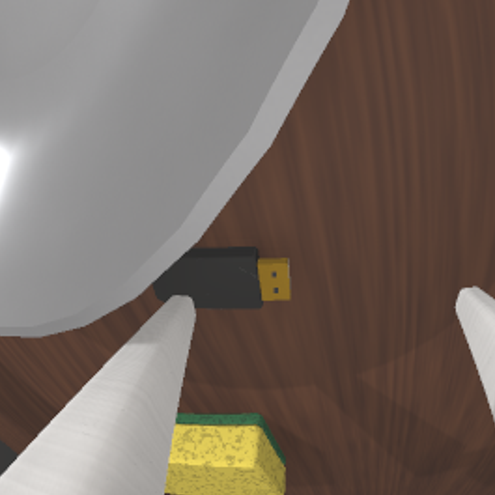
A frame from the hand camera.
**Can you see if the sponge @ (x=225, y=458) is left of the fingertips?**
Yes.

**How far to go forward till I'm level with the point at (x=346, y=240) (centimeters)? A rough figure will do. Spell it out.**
Two centimetres.

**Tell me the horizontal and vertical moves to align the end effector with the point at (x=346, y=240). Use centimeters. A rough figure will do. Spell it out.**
One centimetre to the right and one centimetre up.

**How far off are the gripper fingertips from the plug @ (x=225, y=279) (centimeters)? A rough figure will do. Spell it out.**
Three centimetres.

